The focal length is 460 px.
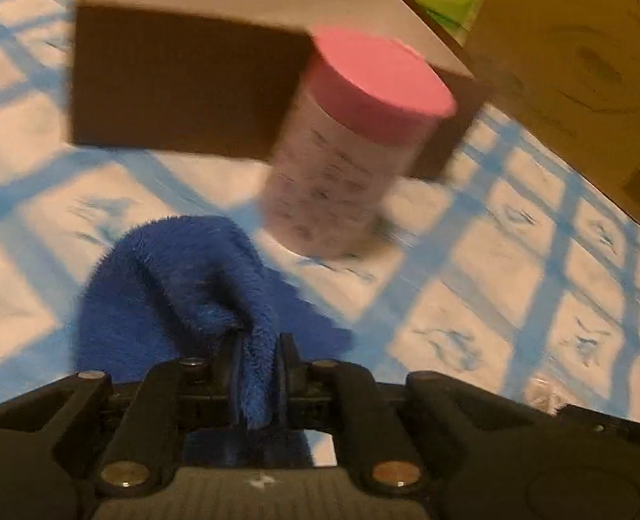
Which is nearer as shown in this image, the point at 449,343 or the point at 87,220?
the point at 87,220

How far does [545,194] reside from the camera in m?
0.517

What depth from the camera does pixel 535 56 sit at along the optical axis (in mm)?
558

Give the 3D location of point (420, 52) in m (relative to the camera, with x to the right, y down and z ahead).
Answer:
(0.114, -0.221, 0.457)

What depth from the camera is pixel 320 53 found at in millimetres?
238

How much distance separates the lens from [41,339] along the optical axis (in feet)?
0.698

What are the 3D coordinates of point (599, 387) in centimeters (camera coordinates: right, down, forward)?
(25.0, 11.5, 34.5)

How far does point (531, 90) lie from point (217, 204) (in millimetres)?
510

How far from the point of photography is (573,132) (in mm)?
583

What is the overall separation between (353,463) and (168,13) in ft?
0.894

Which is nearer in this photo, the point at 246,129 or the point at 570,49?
the point at 246,129

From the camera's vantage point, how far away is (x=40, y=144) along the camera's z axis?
0.292m

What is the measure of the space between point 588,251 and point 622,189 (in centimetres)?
19.7

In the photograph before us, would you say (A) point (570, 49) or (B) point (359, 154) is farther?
(A) point (570, 49)

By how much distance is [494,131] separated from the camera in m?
0.572

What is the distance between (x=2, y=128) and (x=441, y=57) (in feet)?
1.340

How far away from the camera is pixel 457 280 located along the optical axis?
0.359 metres

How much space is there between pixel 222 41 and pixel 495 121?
1.476ft

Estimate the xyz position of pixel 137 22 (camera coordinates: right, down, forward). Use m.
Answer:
(-0.110, -0.147, 0.242)

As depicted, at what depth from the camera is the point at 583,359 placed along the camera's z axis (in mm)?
359

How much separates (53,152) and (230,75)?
14.3cm

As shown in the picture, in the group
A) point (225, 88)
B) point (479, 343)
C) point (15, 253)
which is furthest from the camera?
point (479, 343)

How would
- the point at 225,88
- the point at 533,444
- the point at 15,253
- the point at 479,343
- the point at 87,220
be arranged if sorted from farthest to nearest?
1. the point at 479,343
2. the point at 225,88
3. the point at 87,220
4. the point at 15,253
5. the point at 533,444
